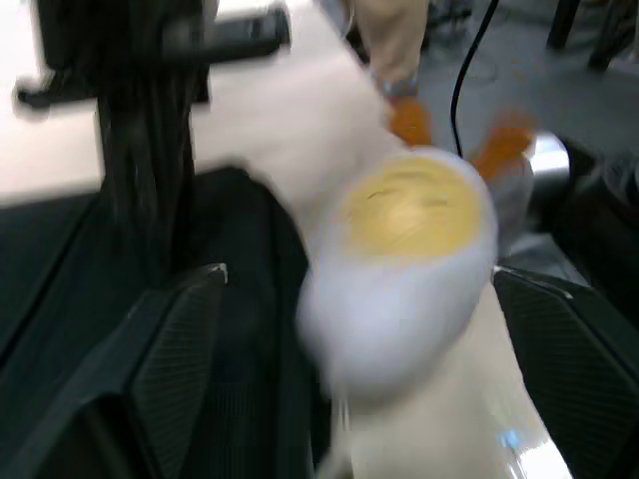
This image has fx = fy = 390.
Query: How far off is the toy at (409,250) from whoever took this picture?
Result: approx. 11.9 centimetres
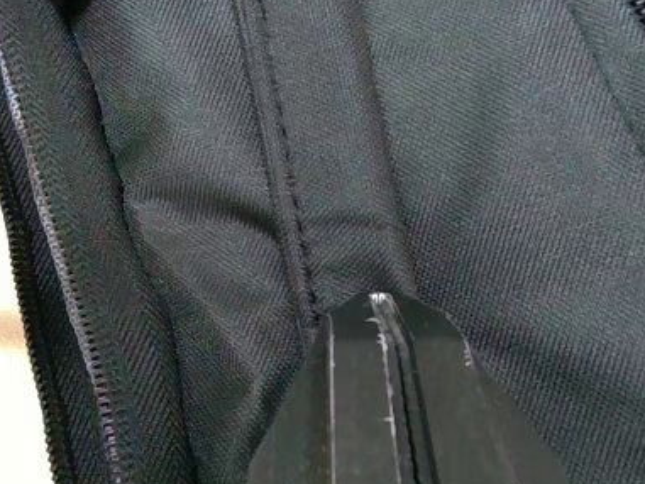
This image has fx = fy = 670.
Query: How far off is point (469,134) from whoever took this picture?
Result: approx. 10.0 centimetres
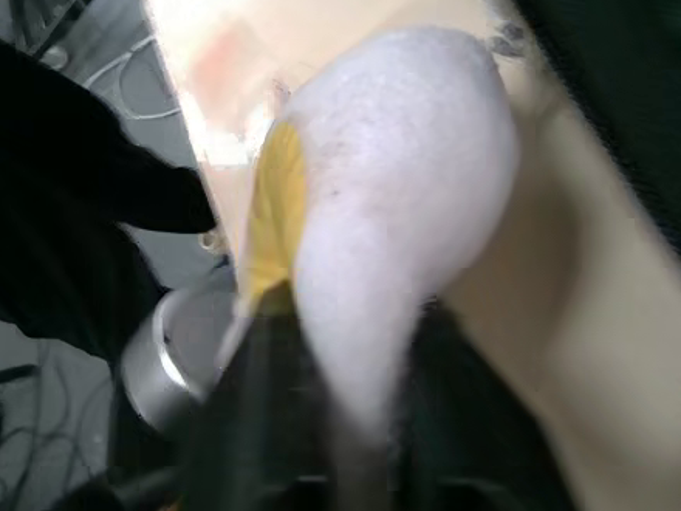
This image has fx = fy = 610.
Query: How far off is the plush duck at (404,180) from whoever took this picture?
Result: approx. 7.2 centimetres
